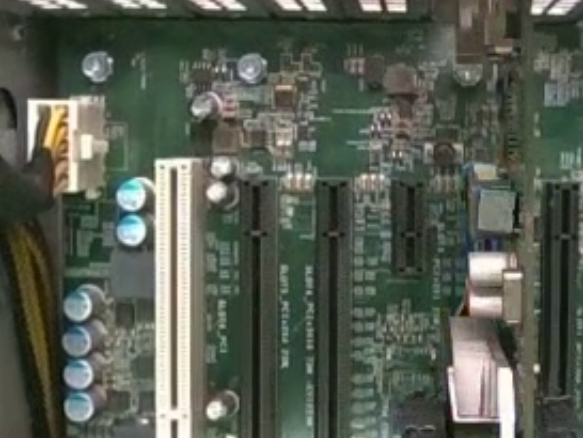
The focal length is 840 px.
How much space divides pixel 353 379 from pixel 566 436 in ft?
0.348

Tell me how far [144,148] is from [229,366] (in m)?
0.063

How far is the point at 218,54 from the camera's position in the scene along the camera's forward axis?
232 millimetres

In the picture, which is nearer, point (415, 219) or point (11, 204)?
point (11, 204)

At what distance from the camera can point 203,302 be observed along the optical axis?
236 millimetres

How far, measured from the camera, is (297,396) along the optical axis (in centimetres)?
23.6

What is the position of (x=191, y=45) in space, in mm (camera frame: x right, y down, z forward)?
(-26, -47, 233)

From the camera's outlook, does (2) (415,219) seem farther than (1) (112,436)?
No

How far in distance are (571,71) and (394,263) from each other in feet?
0.233

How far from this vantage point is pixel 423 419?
139 mm

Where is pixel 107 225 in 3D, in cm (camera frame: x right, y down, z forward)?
(-4.9, 0.1, 24.0)

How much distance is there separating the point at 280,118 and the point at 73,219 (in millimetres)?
63

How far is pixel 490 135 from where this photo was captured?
223mm

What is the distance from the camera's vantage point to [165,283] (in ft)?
0.743

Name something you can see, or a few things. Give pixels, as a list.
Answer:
- gpu (483, 295)

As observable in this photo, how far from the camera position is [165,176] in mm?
224

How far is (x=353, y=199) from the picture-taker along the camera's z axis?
0.229 meters

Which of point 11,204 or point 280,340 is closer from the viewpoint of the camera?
point 11,204
